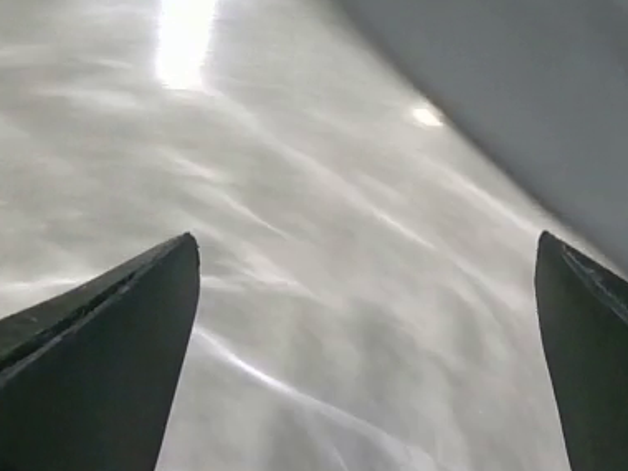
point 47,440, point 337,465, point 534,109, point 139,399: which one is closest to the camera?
point 47,440

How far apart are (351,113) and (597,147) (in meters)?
0.100

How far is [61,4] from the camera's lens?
0.822 feet

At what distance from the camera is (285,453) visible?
268 millimetres

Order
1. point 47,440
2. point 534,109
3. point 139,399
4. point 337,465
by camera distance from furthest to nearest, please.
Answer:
point 337,465
point 534,109
point 139,399
point 47,440

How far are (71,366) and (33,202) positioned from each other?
0.179m

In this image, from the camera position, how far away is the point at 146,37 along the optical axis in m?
0.251

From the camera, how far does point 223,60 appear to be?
0.825ft

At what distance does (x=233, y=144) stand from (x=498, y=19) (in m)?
0.115

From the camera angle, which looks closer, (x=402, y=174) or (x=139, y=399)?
(x=139, y=399)

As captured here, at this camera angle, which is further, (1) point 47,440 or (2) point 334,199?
(2) point 334,199

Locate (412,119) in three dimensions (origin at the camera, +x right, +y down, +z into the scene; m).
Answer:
(0.039, -0.046, 0.251)

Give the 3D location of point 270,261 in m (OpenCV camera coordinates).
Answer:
(-0.016, 0.010, 0.260)

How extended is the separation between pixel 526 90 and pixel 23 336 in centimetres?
20.7

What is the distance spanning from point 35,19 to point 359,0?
4.86 inches

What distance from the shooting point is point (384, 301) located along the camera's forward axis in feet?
0.851

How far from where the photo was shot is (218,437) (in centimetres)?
26.7

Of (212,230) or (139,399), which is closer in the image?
(139,399)

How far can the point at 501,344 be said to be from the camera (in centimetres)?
25.7

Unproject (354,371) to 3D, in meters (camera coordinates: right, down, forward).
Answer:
(0.017, 0.053, 0.263)

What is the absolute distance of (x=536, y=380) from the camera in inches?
10.17

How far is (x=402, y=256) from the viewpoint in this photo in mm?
258

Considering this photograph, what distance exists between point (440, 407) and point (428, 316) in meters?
0.037
